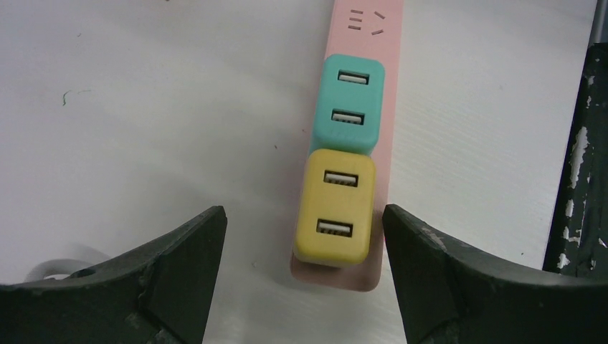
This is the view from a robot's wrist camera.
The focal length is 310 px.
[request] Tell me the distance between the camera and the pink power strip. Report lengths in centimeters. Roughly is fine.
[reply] 19 centimetres
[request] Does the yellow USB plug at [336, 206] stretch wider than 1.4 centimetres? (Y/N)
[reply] Y
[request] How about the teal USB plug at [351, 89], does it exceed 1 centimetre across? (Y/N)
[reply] Y
